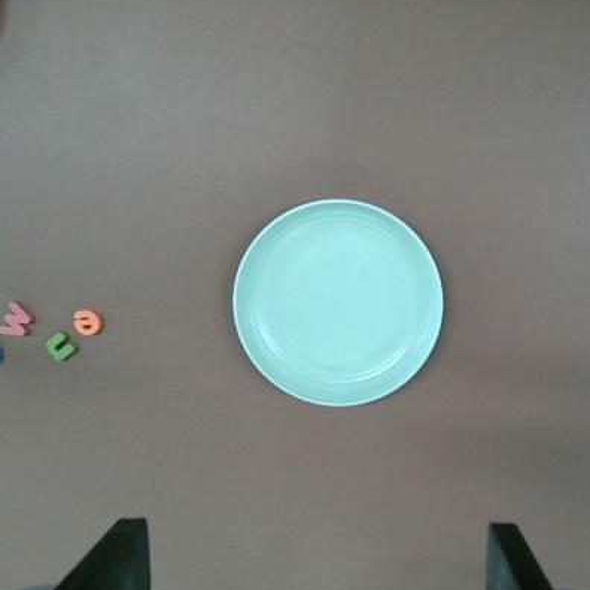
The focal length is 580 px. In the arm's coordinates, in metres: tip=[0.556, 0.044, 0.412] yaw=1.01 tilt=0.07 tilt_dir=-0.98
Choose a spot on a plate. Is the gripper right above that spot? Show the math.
Plate: pixel (338, 294)
Going straight down, the gripper lands at: (358, 310)
Offset right in the image ≈ -0.018 m
Offset up in the image ≈ 0.016 m
Image right, in the arm's axes = (cos(yaw), sin(yaw)) = (cos(1.01), sin(1.01)) = (0.532, 0.847)
Image up, in the arm's axes = (-sin(yaw), cos(yaw)) = (-0.847, 0.532)
Move = offset right × image right + offset up × image up = -0.018 × (0.532, 0.847) + 0.016 × (-0.847, 0.532) = (-0.023, -0.007) m
Target = tip + move = (0.556, 0.044) + (-0.023, -0.007) = (0.533, 0.037) m
Length of the move = √((-0.023)² + (-0.007)²) = 0.024 m
Lined up (within 0.02 m)? 0.024 ≥ 0.02, so no
